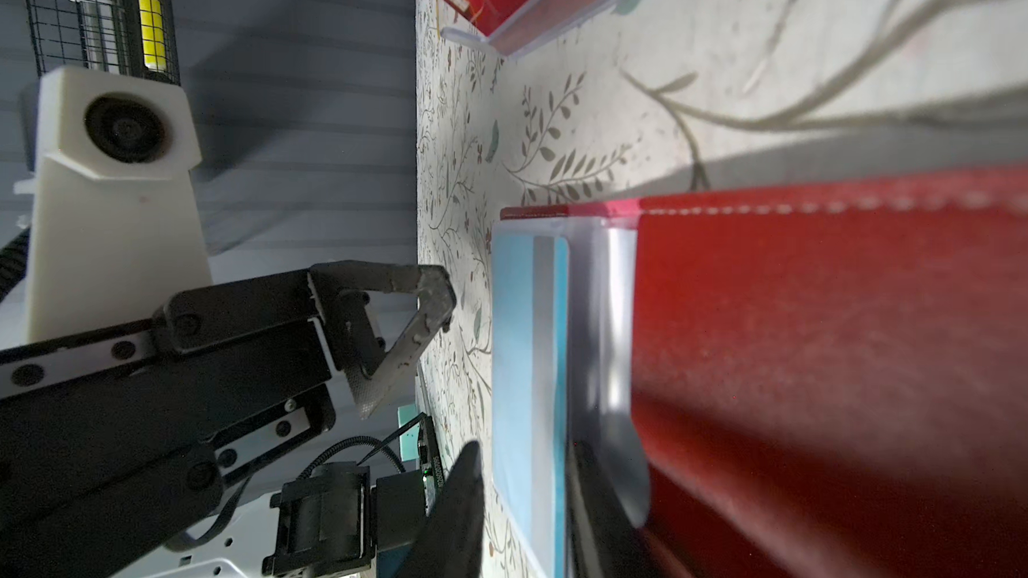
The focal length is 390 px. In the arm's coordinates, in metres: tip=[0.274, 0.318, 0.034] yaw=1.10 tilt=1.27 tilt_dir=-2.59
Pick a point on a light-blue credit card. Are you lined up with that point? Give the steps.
Light-blue credit card: pixel (519, 352)
Spot straight below the gripper: (558, 456)
Offset right in the picture ~ -0.023 m
Offset up in the picture ~ 0.020 m
Picture right, in the arm's axes = (cos(yaw), sin(yaw)) = (cos(1.10), sin(1.10)) = (0.454, 0.891)
Picture up, in the arm's axes = (-sin(yaw), cos(yaw)) = (-0.891, 0.454)
Move = offset right * picture right + offset up * picture up = -0.023 * (0.454, 0.891) + 0.020 * (-0.891, 0.454) = (-0.028, -0.011) m
New position = tip + move = (0.274, 0.318) + (-0.028, -0.011) = (0.246, 0.307) m
Length of the move = sqrt((-0.028)**2 + (-0.011)**2) = 0.030 m
Lined up (within 0.02 m)? 0.030 >= 0.02, so no
